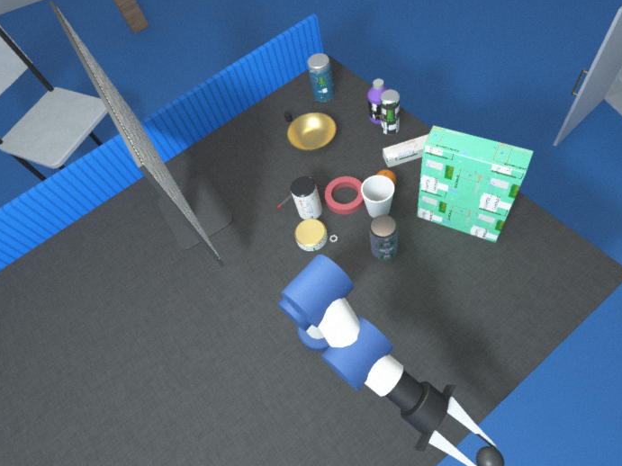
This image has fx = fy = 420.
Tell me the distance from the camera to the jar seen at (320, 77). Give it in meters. approximately 1.31 m
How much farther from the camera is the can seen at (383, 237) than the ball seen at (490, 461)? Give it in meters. approximately 0.33 m
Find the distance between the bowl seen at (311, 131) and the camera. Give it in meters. approximately 1.34 m
